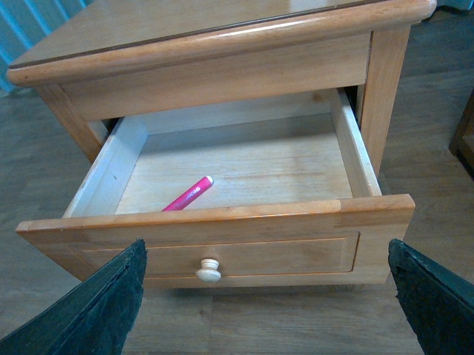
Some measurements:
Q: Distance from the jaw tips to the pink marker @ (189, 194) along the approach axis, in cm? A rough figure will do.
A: 27 cm
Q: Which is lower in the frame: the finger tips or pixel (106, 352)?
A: pixel (106, 352)
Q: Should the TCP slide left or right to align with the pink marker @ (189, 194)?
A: left
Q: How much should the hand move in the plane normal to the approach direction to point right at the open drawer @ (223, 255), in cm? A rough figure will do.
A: left by 2 cm and down by 14 cm
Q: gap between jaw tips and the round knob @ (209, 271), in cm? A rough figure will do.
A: 20 cm
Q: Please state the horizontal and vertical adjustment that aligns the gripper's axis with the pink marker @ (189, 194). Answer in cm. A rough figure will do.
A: left by 8 cm and down by 15 cm
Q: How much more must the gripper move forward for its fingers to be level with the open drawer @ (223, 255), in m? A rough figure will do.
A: 0.14 m
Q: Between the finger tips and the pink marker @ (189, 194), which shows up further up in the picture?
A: the pink marker @ (189, 194)
